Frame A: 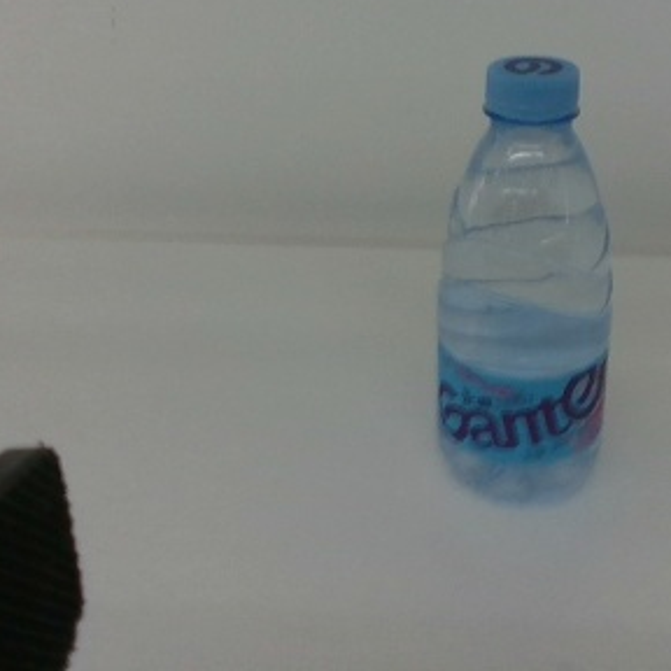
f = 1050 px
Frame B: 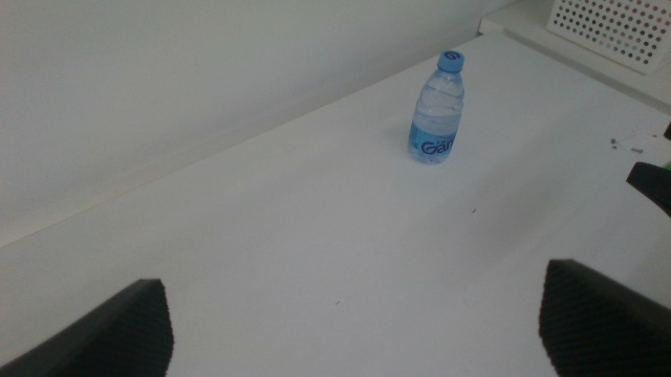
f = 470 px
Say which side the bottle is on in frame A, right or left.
Right.
